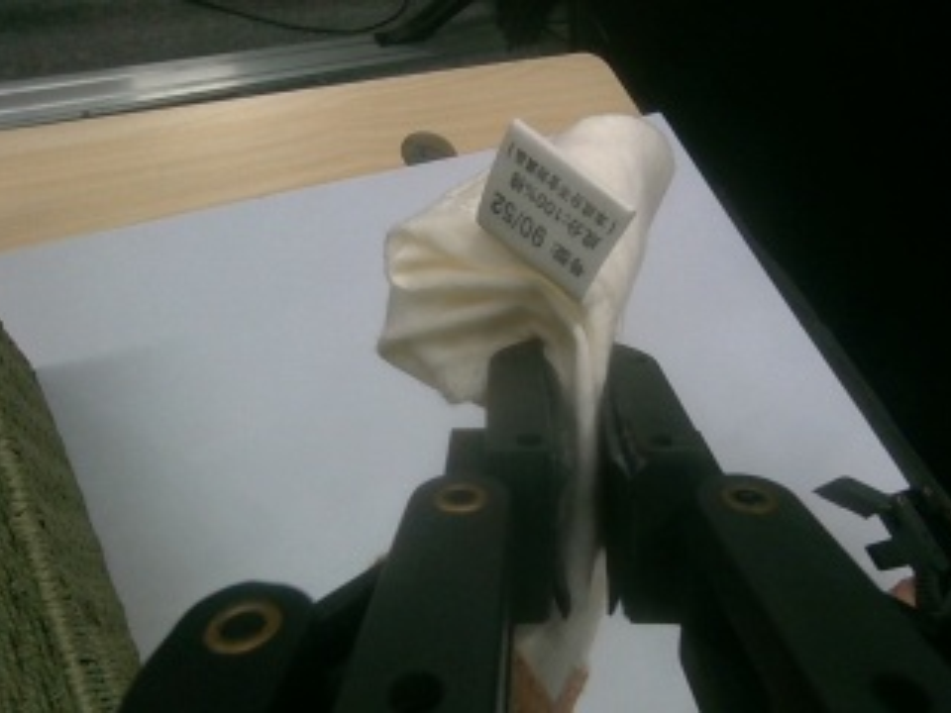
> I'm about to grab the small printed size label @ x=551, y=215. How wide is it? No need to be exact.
about 2 centimeters
